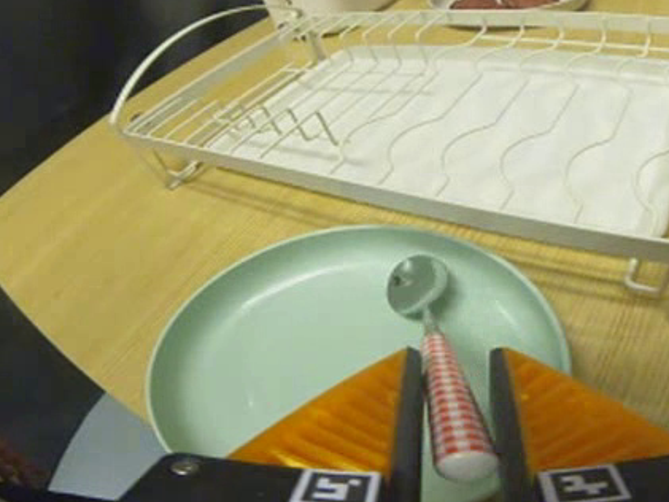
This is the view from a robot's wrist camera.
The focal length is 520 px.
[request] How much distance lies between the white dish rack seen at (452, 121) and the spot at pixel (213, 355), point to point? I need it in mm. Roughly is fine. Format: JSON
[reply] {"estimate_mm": 274}
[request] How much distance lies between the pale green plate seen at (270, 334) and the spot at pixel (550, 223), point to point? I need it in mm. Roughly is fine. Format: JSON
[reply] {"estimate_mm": 163}
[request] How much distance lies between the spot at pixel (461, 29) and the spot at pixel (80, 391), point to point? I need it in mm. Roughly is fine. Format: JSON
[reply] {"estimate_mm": 1437}
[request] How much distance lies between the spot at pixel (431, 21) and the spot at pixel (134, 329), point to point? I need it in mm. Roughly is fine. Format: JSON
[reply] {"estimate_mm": 389}
